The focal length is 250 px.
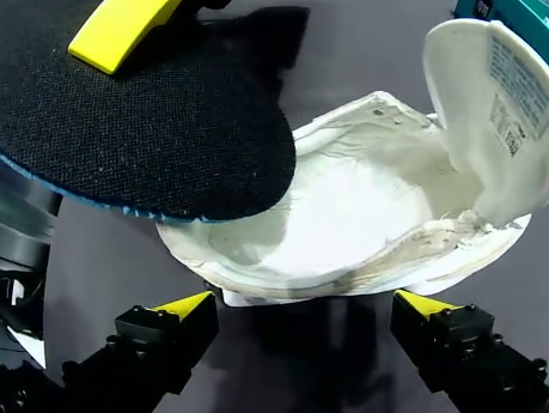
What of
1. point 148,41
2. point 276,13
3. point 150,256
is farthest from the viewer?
point 276,13

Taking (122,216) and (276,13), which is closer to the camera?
(122,216)

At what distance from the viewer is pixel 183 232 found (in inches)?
3.87

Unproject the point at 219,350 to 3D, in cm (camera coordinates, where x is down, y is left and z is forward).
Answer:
(11.4, 4.7, 17.7)

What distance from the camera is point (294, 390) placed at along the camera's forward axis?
0.517 ft

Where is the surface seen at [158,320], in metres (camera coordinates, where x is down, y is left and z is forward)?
(0.038, 0.040, 0.074)

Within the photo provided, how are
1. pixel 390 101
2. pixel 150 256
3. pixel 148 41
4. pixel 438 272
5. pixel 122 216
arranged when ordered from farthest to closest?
pixel 122 216
pixel 150 256
pixel 438 272
pixel 390 101
pixel 148 41

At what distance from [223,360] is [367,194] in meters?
0.170

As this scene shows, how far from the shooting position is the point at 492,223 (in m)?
0.083

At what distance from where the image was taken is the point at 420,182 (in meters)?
0.164

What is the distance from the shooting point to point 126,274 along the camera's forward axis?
0.694 feet

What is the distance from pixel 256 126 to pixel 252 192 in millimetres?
26

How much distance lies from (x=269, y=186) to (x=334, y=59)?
263mm

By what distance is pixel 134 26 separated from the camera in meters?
0.057

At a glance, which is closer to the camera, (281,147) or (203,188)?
(203,188)

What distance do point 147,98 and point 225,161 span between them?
0.034 m

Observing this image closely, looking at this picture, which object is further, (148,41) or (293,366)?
(293,366)

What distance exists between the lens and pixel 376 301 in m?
0.174

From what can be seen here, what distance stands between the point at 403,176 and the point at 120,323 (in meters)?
0.186

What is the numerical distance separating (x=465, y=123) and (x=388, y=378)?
185 mm

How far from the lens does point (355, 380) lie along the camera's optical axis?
0.153 m

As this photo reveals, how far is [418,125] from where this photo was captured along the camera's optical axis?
0.364 feet

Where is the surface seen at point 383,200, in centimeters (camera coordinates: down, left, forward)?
(-0.4, -7.7, 16.8)
